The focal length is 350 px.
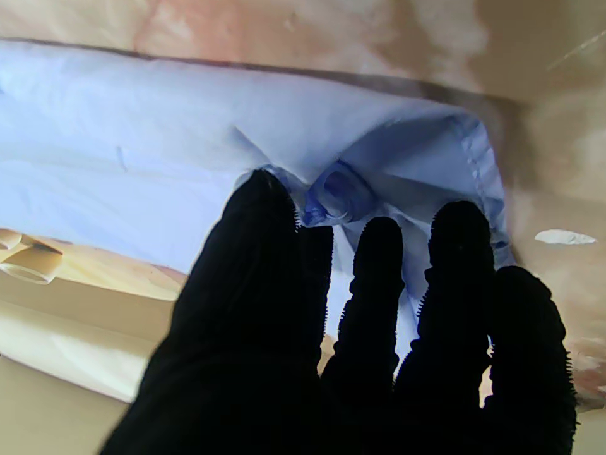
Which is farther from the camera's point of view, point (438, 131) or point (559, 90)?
point (438, 131)

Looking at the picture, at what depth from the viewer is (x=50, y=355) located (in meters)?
0.52

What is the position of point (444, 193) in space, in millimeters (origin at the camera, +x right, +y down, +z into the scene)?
(49, -12, 118)

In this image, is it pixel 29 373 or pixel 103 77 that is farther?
pixel 29 373

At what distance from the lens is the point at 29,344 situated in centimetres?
54.2

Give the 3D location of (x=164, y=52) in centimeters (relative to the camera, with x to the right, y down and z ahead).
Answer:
(-4.8, -6.2, 12.5)

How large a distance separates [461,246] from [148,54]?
12.7 centimetres

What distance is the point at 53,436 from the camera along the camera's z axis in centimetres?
46.6

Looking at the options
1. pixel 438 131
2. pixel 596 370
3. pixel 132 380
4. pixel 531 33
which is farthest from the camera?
pixel 132 380

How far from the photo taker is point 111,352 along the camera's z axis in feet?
1.67

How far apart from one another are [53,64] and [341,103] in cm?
12.5

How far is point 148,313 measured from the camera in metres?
0.56

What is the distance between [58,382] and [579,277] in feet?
2.08

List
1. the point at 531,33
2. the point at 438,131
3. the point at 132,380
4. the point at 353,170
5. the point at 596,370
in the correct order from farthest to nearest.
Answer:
1. the point at 132,380
2. the point at 596,370
3. the point at 353,170
4. the point at 438,131
5. the point at 531,33

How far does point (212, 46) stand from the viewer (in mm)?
115

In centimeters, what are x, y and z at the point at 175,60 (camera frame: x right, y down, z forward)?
(-4.6, -6.0, 12.9)

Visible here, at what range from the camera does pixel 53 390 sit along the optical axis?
50.7 cm

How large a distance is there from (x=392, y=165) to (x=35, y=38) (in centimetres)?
15.6

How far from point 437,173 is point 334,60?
0.05 meters

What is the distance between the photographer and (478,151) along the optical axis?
100 millimetres

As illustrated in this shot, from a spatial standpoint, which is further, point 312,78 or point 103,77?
point 103,77

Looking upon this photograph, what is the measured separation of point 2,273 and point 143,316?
0.32m

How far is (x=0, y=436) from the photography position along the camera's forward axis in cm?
47.5
